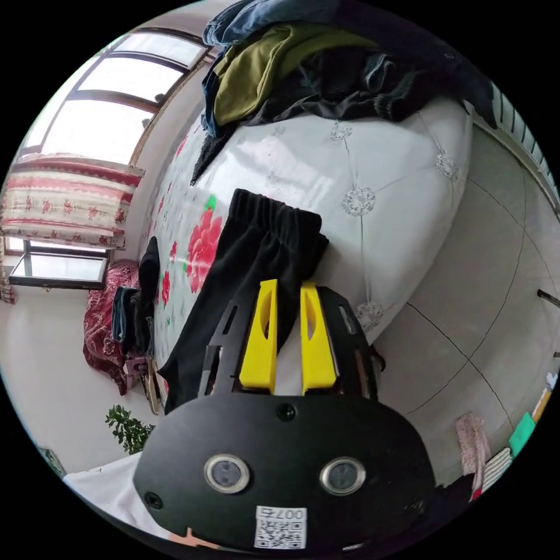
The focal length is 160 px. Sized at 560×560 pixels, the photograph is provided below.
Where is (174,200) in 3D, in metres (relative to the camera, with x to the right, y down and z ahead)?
(-0.523, -0.427, 0.645)

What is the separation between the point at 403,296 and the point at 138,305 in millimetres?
1123

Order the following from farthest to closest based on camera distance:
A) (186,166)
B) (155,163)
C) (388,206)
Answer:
1. (155,163)
2. (186,166)
3. (388,206)

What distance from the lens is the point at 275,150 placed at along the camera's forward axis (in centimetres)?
23.3

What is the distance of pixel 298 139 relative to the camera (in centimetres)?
20.3

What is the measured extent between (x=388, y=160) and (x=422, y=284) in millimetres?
139

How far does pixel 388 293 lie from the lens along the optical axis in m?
0.137

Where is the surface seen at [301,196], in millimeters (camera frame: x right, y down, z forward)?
(27, -119, 196)

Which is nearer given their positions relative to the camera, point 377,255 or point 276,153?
point 377,255

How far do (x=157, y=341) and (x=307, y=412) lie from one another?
101.4 centimetres

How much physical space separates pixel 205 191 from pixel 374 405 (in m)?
0.534

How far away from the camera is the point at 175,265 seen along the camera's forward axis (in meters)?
0.512

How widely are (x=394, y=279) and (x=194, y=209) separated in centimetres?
53.3

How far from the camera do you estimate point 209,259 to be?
33.5 cm

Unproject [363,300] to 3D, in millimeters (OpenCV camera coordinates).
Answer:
(82, 13, 151)

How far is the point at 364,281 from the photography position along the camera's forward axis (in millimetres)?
149

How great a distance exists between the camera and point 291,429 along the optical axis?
0.132 ft

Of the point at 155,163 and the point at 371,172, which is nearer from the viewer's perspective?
the point at 371,172

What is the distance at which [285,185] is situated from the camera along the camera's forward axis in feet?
0.703

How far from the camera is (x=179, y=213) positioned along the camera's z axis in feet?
1.776

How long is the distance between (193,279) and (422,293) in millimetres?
448

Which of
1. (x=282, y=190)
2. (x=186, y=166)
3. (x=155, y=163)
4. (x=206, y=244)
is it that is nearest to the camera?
(x=282, y=190)

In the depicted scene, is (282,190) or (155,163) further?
(155,163)
